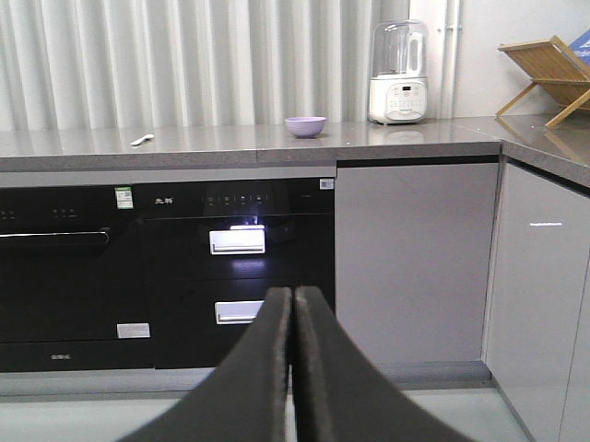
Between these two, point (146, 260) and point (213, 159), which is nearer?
point (213, 159)

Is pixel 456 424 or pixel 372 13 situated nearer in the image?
pixel 456 424

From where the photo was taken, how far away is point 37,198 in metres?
1.338

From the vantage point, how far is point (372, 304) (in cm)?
144.2

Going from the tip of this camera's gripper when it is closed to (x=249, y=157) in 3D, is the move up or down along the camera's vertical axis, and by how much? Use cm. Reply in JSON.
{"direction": "up", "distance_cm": 17.3}

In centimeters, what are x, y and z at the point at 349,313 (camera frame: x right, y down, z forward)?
(17.5, 33.5, 145.2)

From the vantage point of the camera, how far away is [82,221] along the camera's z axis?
1.359 metres

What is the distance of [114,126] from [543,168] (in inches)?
64.02

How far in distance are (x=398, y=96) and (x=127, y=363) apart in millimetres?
1299

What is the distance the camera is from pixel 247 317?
1457mm

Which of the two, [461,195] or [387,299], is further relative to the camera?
[387,299]

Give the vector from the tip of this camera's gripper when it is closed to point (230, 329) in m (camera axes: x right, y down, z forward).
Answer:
(-0.206, 0.359, 1.350)

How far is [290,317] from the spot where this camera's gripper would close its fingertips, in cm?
2.2

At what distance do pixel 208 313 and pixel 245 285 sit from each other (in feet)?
0.502

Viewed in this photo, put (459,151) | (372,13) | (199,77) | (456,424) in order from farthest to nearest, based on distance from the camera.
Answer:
1. (199,77)
2. (372,13)
3. (456,424)
4. (459,151)

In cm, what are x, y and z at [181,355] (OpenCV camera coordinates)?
(-36.8, 48.3, 150.1)

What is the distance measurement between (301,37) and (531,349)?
52.47 inches

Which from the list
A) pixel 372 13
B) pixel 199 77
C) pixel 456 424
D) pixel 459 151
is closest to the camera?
pixel 459 151

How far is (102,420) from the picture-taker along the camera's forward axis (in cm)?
146.2

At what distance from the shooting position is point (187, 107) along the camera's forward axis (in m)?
1.885

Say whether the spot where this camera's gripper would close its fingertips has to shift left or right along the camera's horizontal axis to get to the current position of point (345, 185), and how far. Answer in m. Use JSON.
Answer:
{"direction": "right", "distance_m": 0.147}

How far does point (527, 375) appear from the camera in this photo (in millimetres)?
1192

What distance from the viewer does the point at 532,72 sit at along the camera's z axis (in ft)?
5.572

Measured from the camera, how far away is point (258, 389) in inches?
2.85

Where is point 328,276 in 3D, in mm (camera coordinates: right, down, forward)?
(105, 213, 1415)

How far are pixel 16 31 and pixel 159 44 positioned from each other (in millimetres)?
556

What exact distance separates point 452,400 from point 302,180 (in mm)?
854
